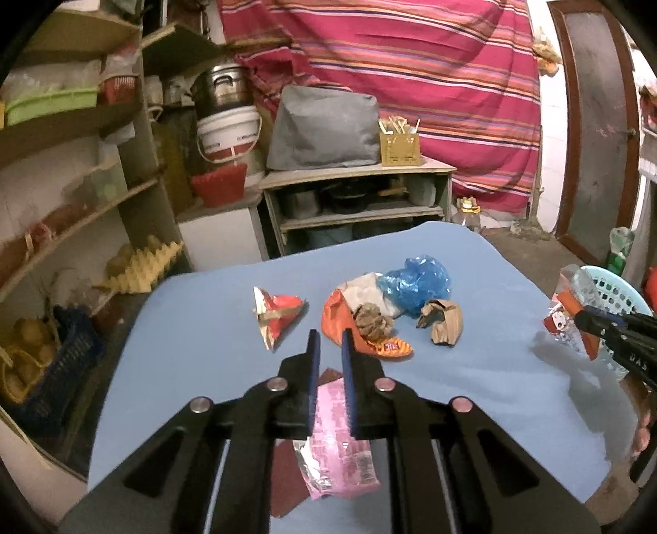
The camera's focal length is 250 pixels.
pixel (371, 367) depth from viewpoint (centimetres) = 9
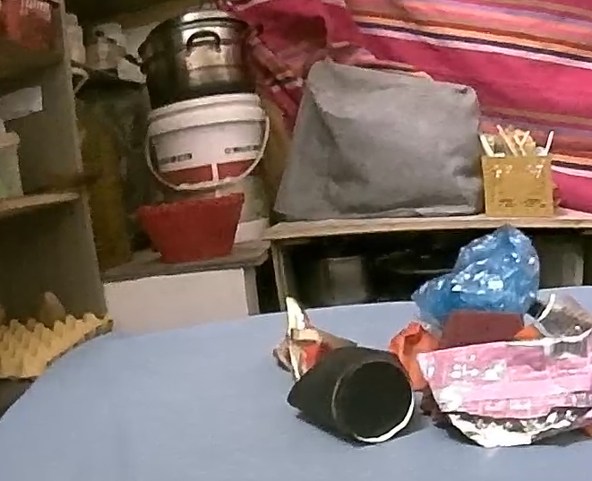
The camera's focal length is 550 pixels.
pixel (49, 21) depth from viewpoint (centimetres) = 98
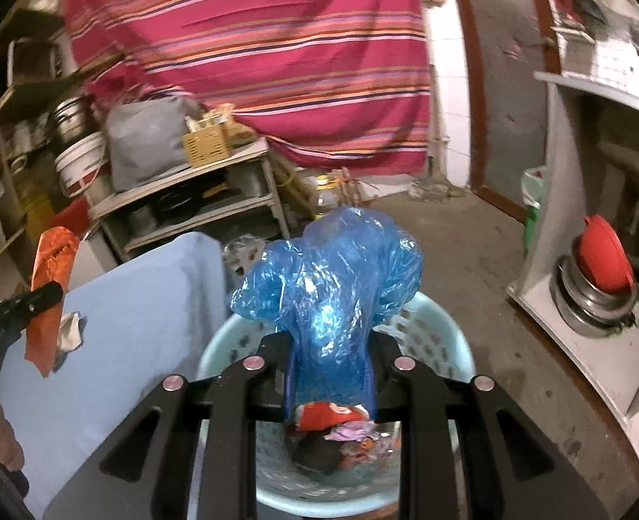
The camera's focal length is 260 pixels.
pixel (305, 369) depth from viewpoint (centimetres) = 9
